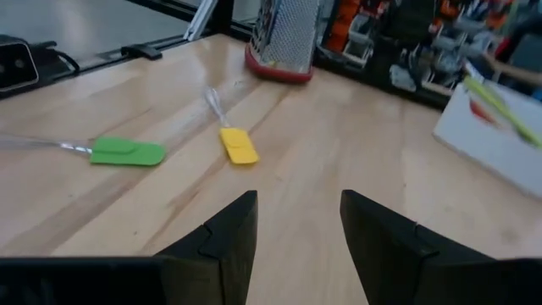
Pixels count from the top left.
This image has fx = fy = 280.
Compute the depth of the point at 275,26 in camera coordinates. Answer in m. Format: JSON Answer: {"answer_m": 0.431}
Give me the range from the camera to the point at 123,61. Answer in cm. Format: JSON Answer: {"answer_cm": 40.8}
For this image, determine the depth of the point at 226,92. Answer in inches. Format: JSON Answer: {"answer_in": 15.8}
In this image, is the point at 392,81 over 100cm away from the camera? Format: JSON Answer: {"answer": false}
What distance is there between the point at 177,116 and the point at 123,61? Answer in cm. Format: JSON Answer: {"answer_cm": 16.8}
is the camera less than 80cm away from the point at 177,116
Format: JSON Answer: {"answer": true}
